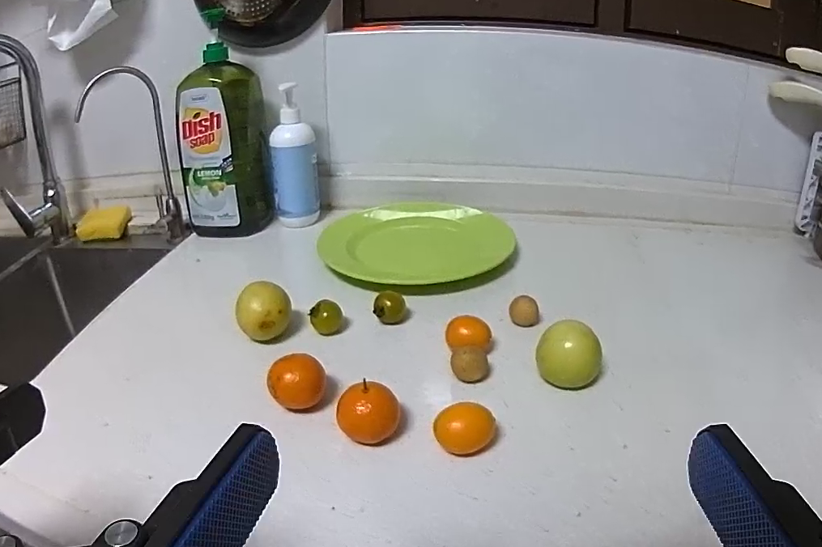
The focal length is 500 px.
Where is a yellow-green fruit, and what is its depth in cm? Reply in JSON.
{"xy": [262, 311], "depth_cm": 37.5}
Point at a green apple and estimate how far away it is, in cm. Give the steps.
Position in the image: (568, 353)
Endpoints: (568, 320), (568, 389)
Size in pixels = 389 − 320 = 69 px
Actual size ≈ 5.0 cm
Distance = focal length × actual size / size in pixels = 500 × 5.0 / 69 = 36.2 cm
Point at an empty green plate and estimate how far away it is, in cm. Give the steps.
Position in the image: (416, 242)
Endpoints: (316, 245), (517, 245)
Size in pixels = 517 − 316 = 201 px
Actual size ≈ 22.0 cm
Distance = focal length × actual size / size in pixels = 500 × 22.0 / 201 = 54.7 cm
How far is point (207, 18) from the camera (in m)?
0.483
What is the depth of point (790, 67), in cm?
64.4
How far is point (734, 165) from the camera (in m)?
0.661
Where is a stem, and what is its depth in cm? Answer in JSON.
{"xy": [365, 384], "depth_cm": 30.1}
